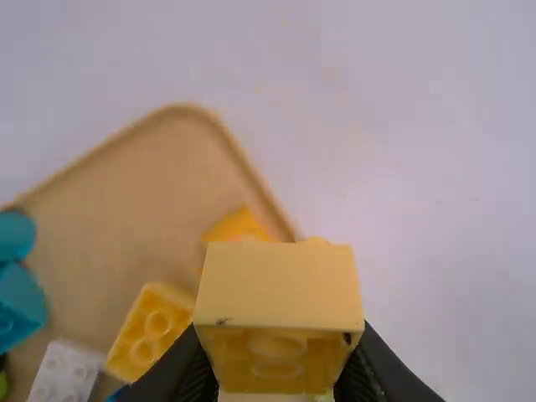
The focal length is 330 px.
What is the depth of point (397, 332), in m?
0.196
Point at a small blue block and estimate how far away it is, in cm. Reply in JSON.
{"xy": [18, 228], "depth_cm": 18.9}
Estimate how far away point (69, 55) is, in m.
0.215
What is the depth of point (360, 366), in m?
0.064
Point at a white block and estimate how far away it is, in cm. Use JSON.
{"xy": [69, 368], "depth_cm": 18.2}
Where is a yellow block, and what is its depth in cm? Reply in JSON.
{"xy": [159, 317], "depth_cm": 17.6}
